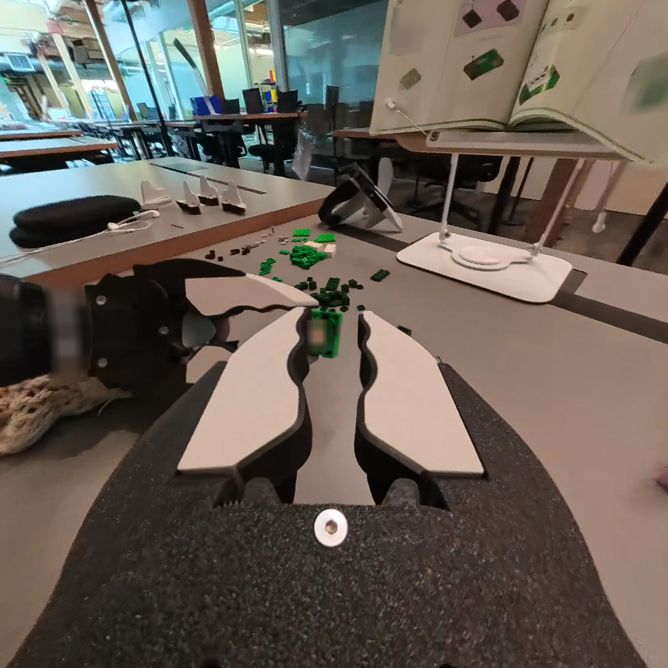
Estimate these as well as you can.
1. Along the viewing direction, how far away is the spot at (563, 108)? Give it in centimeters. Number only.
26.1
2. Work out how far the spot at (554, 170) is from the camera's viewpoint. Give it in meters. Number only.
1.881
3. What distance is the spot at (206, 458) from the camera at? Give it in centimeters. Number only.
6.4
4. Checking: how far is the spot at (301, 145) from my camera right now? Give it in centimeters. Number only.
298.7
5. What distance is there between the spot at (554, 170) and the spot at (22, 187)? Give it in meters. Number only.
2.739
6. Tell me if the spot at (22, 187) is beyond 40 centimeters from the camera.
yes
